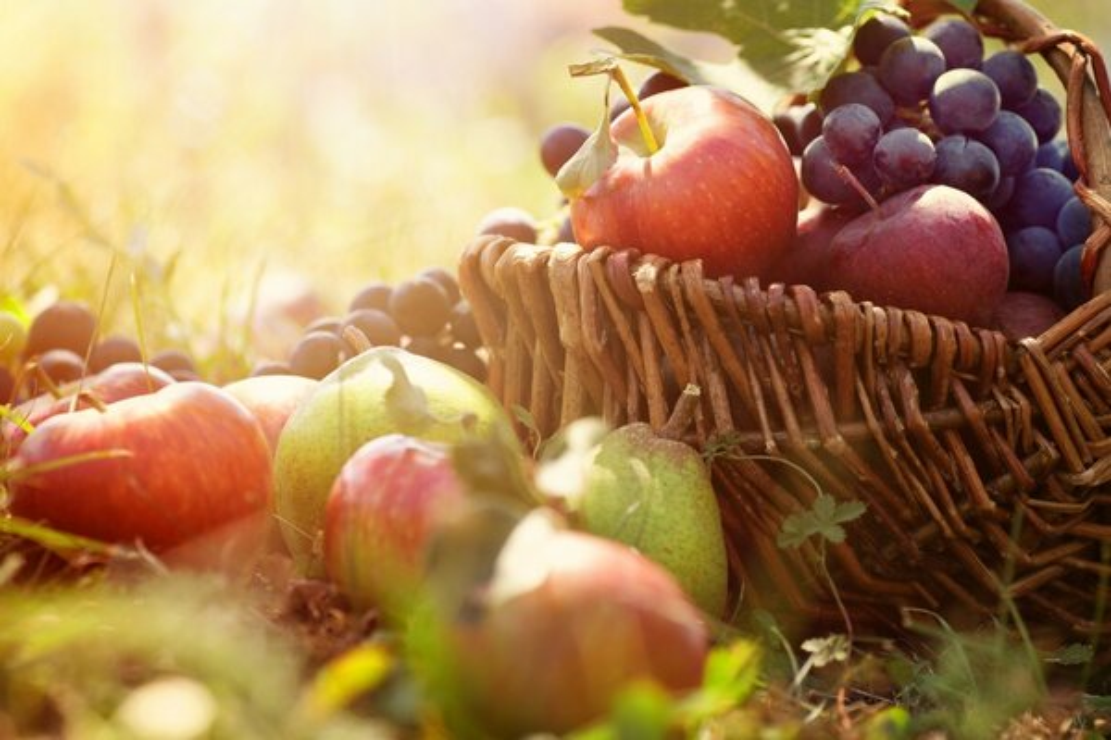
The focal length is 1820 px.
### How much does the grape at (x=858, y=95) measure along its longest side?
2.4 cm

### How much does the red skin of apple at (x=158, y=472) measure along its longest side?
7.5 cm

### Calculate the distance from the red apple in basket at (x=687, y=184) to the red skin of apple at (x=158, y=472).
19.0 cm

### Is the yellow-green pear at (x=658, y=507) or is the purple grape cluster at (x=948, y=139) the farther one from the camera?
the purple grape cluster

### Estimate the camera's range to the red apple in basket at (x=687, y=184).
58.2 cm

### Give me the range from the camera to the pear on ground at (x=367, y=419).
55.1 cm

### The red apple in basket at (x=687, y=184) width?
7.7 cm

